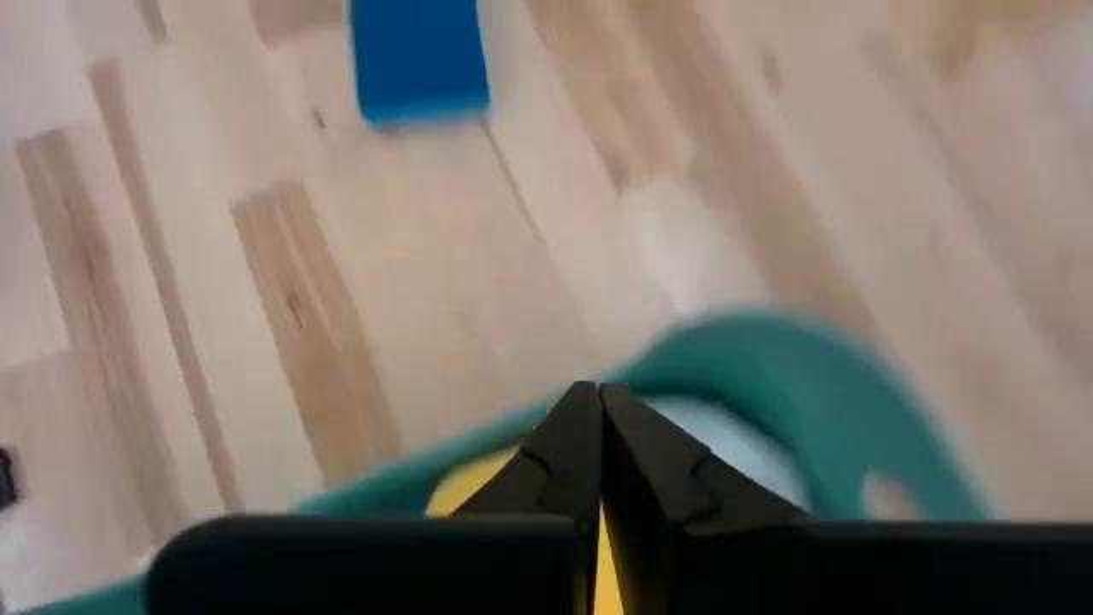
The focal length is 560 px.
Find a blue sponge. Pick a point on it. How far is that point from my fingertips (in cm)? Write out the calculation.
Where the fingertips would meet: pixel (598, 405), depth ≈ 10.9 cm
Blue sponge: pixel (419, 53), depth ≈ 27.3 cm
Ahead = object depth − fingertip depth = 27.3 − 10.9 = 16.4 cm
Right of the fingertips ≈ -7.2 cm
Down from the fingertips ≈ -14.5 cm
Distance = √(ahead² + right² + down²) = √(16.4² + (-7.2)² + (-14.5)²) = 23.0 cm
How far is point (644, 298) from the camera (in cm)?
26.3
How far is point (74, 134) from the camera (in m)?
0.28
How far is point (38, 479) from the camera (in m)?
0.25
